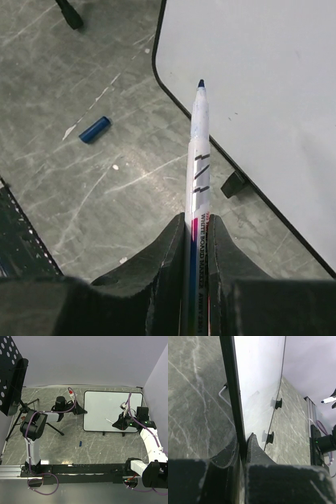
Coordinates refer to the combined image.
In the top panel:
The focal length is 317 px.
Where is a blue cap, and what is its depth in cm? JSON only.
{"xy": [95, 129], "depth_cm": 37.1}
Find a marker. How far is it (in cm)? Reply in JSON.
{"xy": [199, 153], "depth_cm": 13.7}
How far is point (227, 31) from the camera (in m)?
0.247
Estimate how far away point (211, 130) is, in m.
0.289
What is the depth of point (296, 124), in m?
0.234
